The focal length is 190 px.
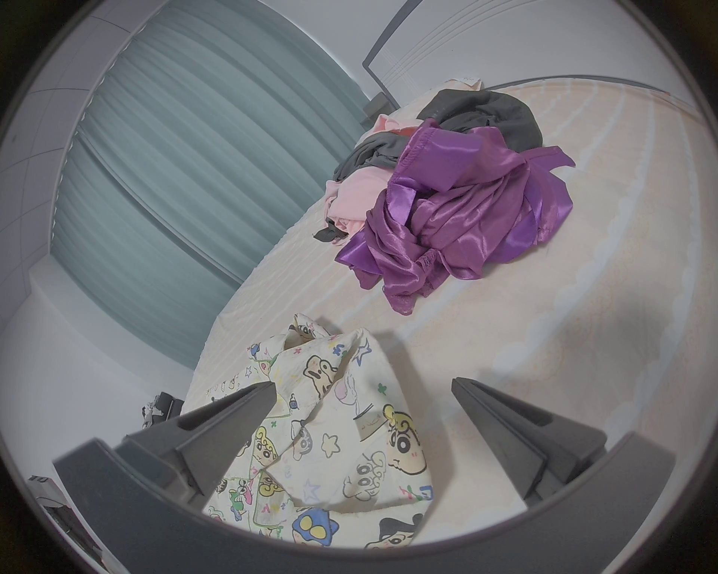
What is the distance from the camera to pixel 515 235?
0.398 feet

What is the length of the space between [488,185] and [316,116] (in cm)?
152.6

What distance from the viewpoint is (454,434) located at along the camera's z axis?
9.7cm

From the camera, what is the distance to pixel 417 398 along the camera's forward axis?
0.420 feet

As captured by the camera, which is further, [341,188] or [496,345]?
[341,188]

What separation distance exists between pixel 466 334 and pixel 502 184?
4.81 inches

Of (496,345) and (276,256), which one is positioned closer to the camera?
(496,345)

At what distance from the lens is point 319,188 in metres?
1.299

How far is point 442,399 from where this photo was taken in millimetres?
116

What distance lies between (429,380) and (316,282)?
0.923ft

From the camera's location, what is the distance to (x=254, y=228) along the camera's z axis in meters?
1.317

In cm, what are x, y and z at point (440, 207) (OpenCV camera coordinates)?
(6.4, -6.3, 13.9)

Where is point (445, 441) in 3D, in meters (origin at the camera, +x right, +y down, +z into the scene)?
(0.055, 0.098, 0.097)

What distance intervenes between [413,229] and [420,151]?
67mm

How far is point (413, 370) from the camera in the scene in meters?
0.145

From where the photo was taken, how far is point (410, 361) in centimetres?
15.1

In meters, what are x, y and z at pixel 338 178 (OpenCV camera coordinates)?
(-0.038, -0.203, 0.332)

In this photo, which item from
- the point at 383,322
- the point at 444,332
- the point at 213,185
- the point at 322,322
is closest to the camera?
the point at 444,332

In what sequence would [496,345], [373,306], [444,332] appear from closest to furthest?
[496,345] < [444,332] < [373,306]

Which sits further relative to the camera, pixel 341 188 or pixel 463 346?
pixel 341 188

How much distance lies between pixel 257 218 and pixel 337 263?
1.258 metres

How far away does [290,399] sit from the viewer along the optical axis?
0.192m

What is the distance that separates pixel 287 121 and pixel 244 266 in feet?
3.691
